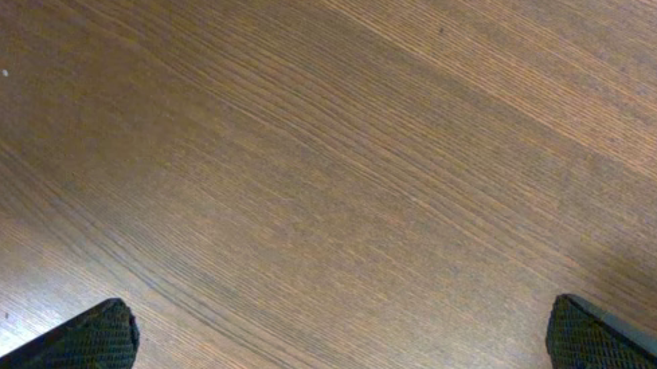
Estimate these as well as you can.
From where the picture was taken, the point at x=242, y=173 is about 14 inches away.
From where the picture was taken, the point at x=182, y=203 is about 14 inches away.
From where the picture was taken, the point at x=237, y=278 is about 14 inches away.
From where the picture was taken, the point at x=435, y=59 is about 14 inches away.
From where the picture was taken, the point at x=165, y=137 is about 14 inches away.
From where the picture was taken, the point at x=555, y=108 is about 13 inches away.
